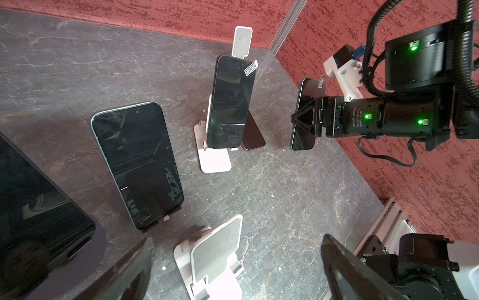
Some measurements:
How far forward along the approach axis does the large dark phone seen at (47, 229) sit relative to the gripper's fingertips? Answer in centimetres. 4.0cm
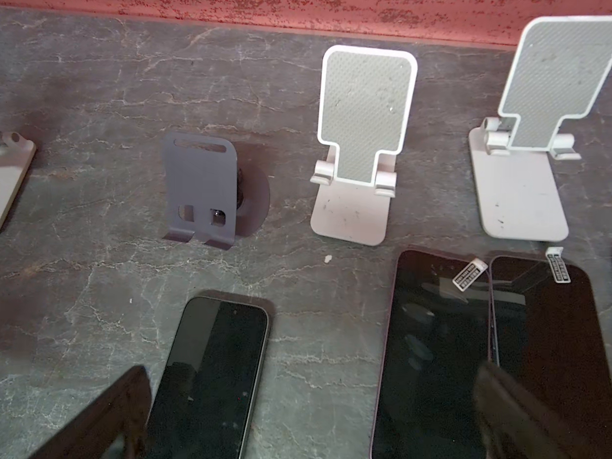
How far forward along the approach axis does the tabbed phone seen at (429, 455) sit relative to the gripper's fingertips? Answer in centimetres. 5.9cm
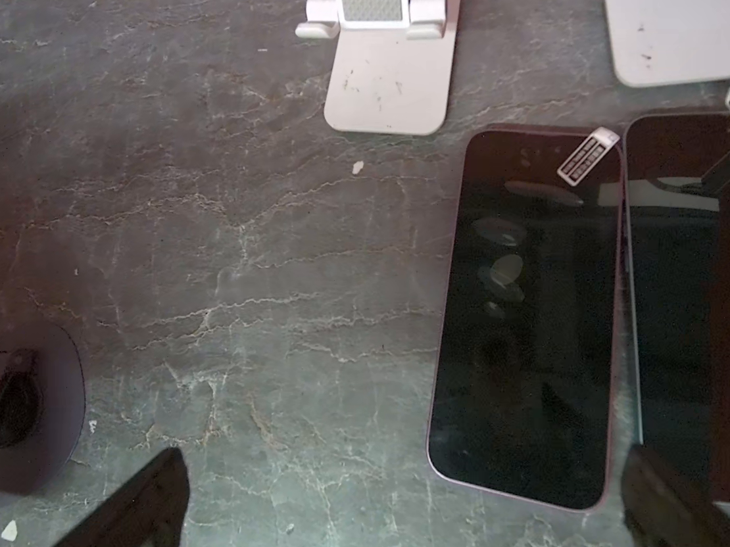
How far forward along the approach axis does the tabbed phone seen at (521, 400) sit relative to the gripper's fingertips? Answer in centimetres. 7.2cm
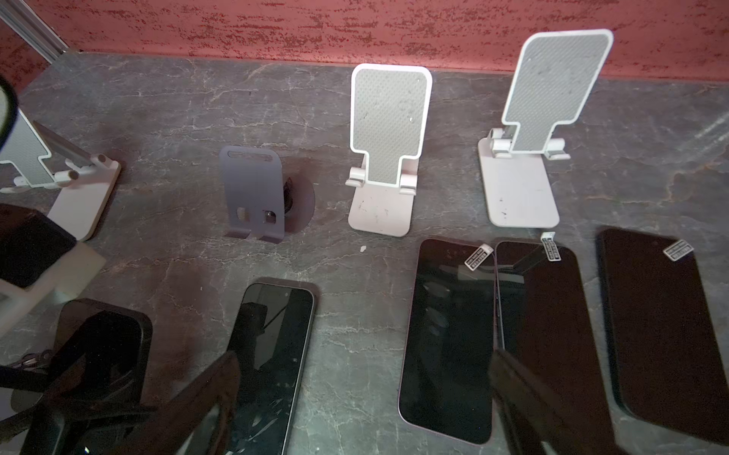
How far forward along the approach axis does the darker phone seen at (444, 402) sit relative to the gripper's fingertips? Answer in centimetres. 5.8cm
